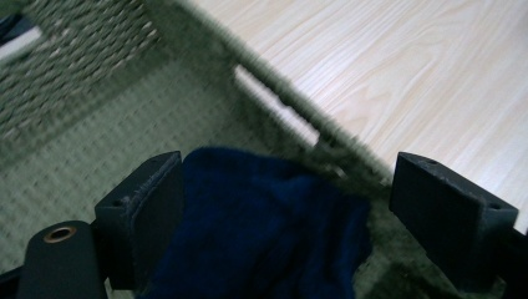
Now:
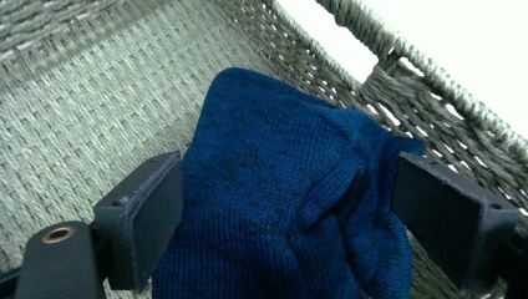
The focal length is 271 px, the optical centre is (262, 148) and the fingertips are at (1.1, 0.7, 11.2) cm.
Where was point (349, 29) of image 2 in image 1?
[292, 107]
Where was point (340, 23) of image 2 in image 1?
[285, 104]
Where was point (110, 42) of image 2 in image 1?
[100, 113]
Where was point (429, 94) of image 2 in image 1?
[357, 165]
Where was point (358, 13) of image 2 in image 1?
[295, 99]
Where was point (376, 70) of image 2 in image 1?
[319, 142]
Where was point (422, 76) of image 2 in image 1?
[350, 151]
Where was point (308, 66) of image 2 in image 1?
[272, 128]
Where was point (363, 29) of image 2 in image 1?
[303, 110]
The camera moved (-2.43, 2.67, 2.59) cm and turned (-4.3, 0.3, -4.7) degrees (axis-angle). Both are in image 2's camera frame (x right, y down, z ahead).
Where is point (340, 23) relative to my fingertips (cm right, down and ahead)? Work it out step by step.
Match in image 1: (285, 104)
Lens distortion: small
Without the rotation = (285, 104) rotated by (4.3, -0.3, 4.7) degrees = (288, 85)
Parallax in y = 85 - 23 = 62 px
Pixels from centre = 85 - 148 = -63 px
Depth = (focal length × move down - pixels from centre × move ahead) / parallax = (271 × 2.67 - (-63) × 2.59) / 62 = (723.57 - (-163.17)) / 62 = 886.74 / 62 = 14.3 cm
Right of the camera = (x - centre x) × depth / focal length = (340 - 262) × 14.3 / 271 = 4.1 cm
Down from the camera = (y - centre y) × depth / focal length = (23 - 148) × 14.3 / 271 = -6.6 cm
From the fingertips = (right, down, depth) - fingertips = (4.1, -6.6, 14.3) - (1.1, 0.7, 11.2) = (3.0, -7.3, 3.1) cm
Between the fingers? no
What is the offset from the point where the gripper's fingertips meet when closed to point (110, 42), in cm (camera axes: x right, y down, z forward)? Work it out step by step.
Match in image 1: (100, 113)
Lens distortion: small
Without the rotation = (100, 113) rotated by (4.3, -0.3, 4.7) degrees = (100, 78)
Parallax in y = 78 - 42 = 36 px
Pixels from centre = 78 - 148 = -70 px
Depth = (focal length × move down - pixels from centre × move ahead) / parallax = (271 × 2.67 - (-70) × 2.59) / 36 = (723.57 - (-181.3)) / 36 = 904.87 / 36 = 25.1 cm
Right of the camera ≈ -14.3 cm
Down from the camera ≈ -9.9 cm
From the fingertips = (right, down, depth) - fingertips = (-14.3, -9.9, 25.1) - (1.1, 0.7, 11.2) = (-15.4, -10.6, 13.9) cm
Between the fingers? no
